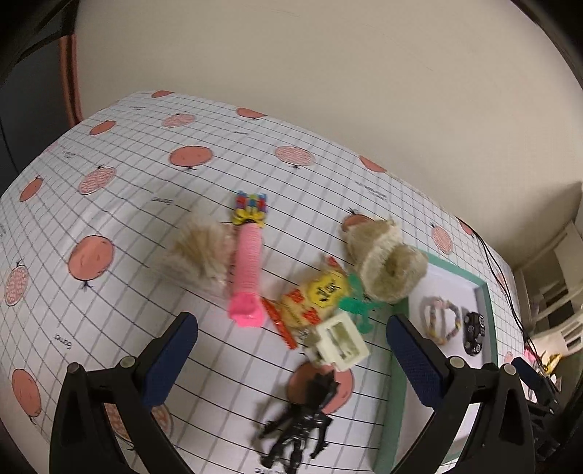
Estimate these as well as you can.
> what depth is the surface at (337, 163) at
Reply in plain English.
The surface at (337, 163) sits 38.7 cm from the camera.
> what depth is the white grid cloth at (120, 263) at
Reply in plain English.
The white grid cloth at (120, 263) sits 19.1 cm from the camera.
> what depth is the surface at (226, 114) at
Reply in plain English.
The surface at (226, 114) sits 40.1 cm from the camera.
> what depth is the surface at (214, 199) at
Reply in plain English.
The surface at (214, 199) sits 26.9 cm from the camera.
